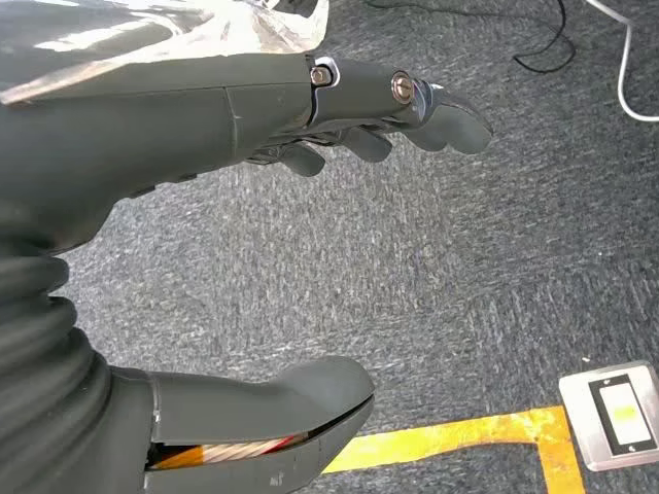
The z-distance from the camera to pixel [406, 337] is 70.8 centimeters.
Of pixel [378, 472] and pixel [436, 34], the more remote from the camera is pixel [436, 34].
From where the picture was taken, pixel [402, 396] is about 67.2 centimeters away.
